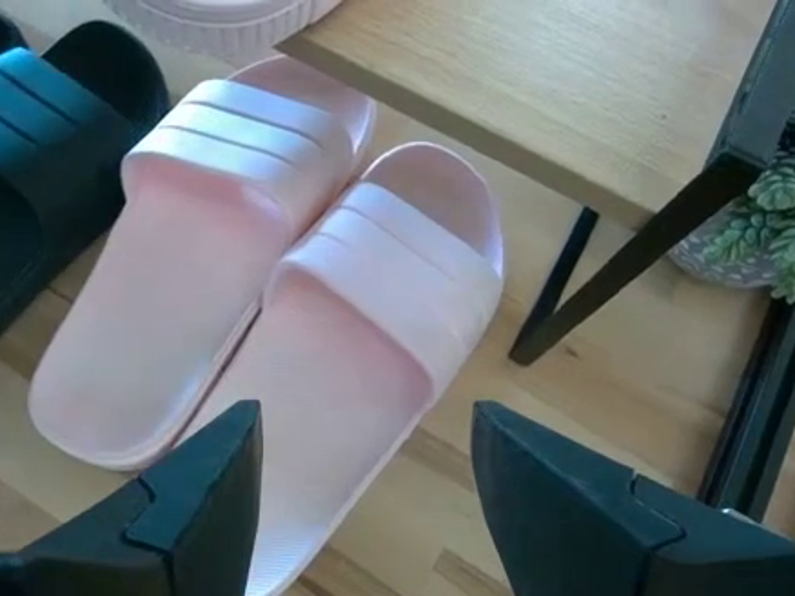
The wide strap near (414, 280) within 0.1 m of the fingers' ends? True or false? -> false
In which lateral direction, left or right, does the pale pink slide near (225, 28) sit relative to the gripper? -> left
Tell me how much farther the gripper must advance to line up with the pale pink slide near (225, 28). -> 0.094 m
